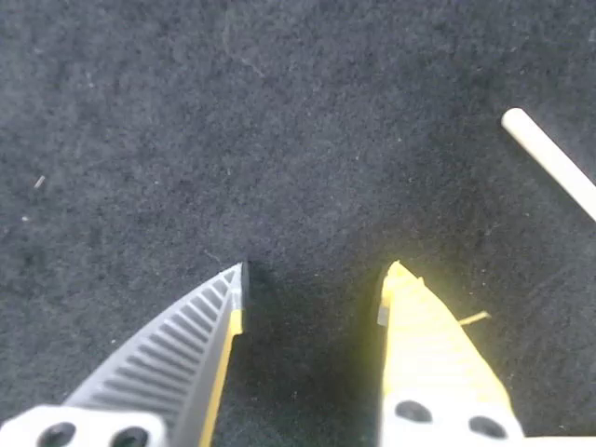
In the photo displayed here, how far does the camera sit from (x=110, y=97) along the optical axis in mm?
115

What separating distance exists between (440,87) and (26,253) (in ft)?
0.416

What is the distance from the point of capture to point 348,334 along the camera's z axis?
13.3cm

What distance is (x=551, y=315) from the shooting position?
0.137m

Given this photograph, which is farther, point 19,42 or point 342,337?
point 342,337

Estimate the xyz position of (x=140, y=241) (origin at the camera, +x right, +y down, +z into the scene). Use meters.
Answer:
(-0.043, 0.007, 0.123)

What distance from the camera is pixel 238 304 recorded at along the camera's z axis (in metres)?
0.108

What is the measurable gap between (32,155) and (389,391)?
0.354 feet

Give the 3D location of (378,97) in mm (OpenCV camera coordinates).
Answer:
(26, -34, 120)

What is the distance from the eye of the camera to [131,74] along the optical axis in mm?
114

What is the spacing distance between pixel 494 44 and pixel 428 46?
0.062ft

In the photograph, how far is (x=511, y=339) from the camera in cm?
13.7

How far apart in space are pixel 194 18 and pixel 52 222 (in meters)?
0.068

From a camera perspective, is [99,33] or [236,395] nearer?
[99,33]

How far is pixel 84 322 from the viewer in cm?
12.6

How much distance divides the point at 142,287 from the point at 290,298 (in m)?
0.044

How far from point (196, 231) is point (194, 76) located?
0.141 ft

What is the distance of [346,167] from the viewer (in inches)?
4.83

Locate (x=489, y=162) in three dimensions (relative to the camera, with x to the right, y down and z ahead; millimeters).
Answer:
(60, -16, 126)

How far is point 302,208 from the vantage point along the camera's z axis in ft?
0.407
